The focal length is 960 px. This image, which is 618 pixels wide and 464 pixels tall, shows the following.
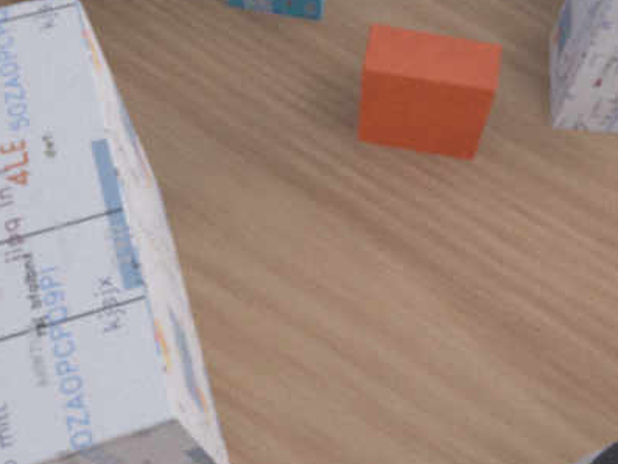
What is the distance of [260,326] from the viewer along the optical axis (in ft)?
1.75

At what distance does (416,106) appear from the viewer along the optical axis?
0.51 m

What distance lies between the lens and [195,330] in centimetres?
53.2

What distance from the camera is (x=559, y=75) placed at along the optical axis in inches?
21.83

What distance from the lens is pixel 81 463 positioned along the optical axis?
1.100 ft

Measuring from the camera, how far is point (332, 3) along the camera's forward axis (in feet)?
1.98

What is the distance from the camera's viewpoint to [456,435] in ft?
1.68

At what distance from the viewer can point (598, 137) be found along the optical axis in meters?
0.57
